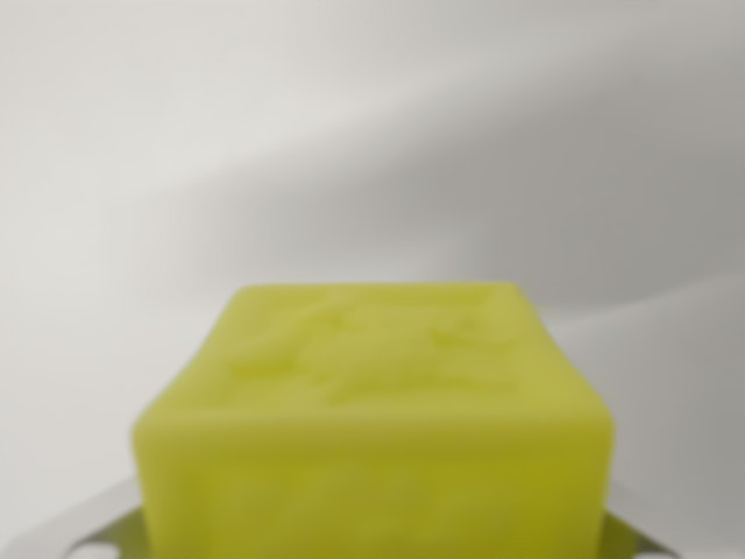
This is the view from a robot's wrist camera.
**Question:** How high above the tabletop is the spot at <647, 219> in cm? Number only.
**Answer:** 0.0

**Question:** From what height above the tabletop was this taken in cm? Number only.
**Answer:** 19.4

